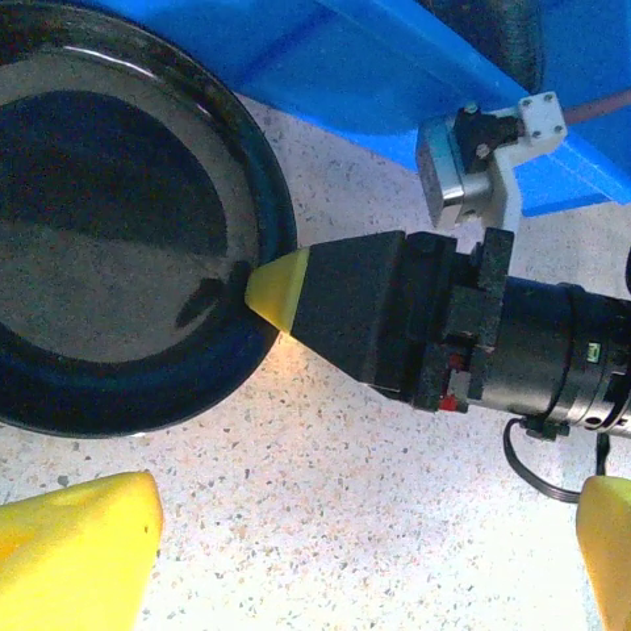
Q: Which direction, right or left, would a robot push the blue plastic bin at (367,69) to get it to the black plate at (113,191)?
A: Left
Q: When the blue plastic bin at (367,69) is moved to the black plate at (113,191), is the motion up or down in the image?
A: Down
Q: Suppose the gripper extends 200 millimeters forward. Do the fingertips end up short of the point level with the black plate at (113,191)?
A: No
